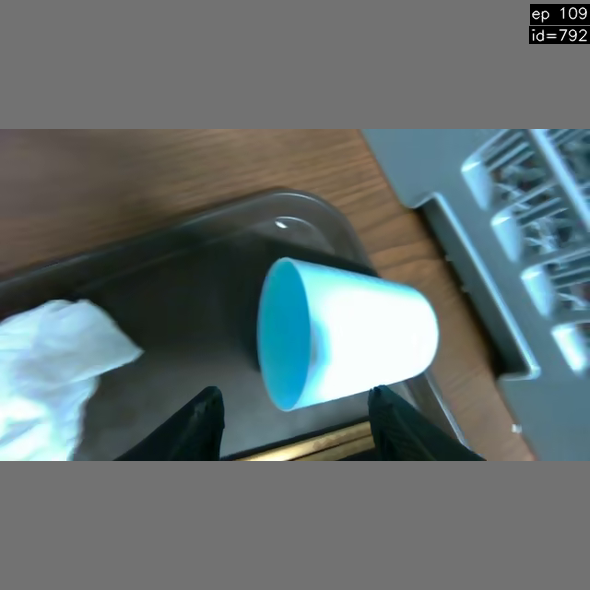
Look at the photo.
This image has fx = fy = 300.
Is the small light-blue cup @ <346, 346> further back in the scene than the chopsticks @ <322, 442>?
No

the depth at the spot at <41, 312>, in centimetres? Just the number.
14.5

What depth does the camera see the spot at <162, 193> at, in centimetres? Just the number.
19.8

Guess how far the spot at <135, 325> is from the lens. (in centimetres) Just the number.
17.3

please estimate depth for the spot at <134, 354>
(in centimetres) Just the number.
16.6

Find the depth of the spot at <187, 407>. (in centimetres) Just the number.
7.6

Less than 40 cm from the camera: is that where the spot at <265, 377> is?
Yes

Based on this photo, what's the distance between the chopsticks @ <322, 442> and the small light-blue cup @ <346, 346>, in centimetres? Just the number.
8.7

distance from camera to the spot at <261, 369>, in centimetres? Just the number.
17.7

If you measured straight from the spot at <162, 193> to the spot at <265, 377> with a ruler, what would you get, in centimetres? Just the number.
13.8

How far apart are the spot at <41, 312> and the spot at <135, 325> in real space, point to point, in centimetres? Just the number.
4.3

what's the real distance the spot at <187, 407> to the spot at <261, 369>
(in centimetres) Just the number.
10.2

